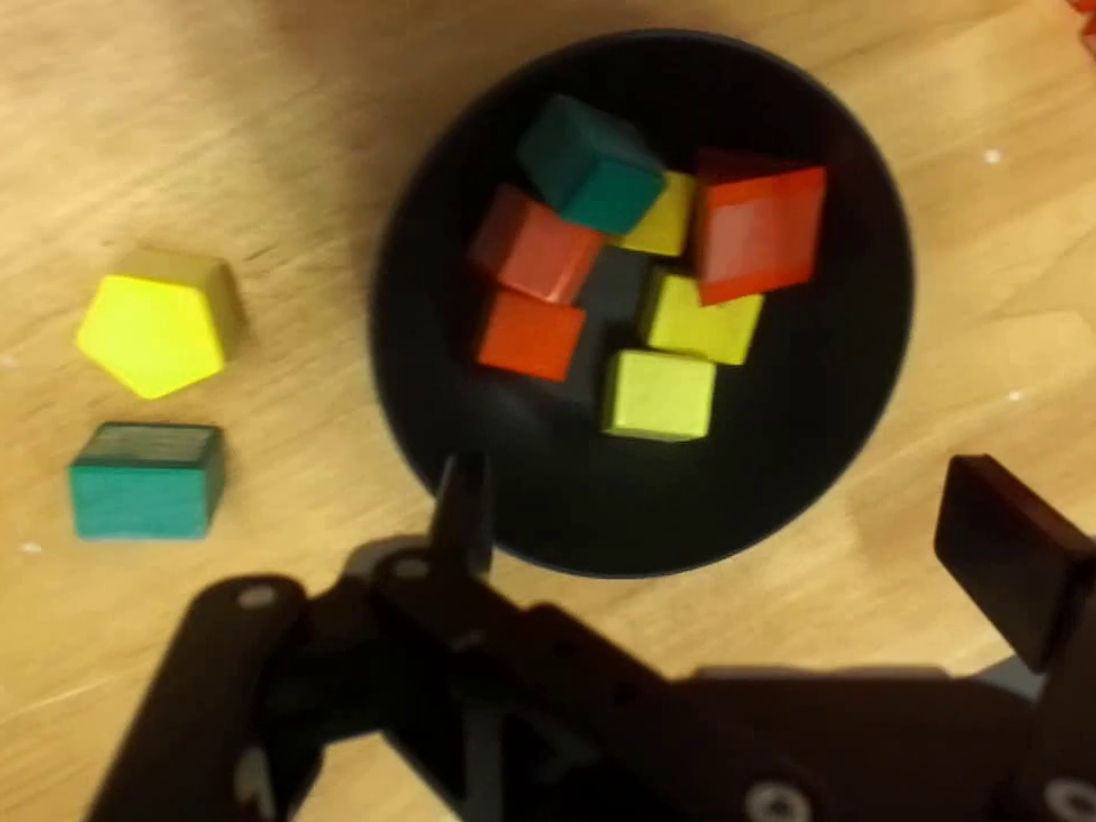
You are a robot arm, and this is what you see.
width of the green cube? Roughly is fine. About 4 centimetres.
Distance, the green block at 143,497 to the yellow block at 150,337? Roughly is fine. They're about 6 centimetres apart.
